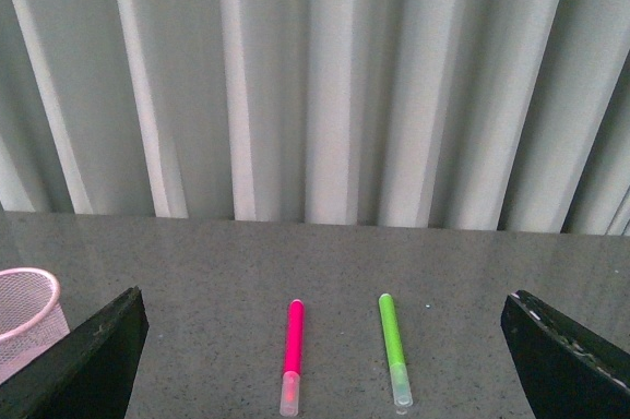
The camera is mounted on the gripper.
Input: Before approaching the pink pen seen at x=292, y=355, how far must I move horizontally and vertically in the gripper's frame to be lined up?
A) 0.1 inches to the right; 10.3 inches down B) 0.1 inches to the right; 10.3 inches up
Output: A)
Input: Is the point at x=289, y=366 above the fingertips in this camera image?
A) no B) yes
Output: A)
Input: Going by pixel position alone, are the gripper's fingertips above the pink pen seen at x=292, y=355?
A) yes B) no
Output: A)
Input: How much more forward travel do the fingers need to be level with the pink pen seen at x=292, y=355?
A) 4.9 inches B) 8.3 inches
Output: B)
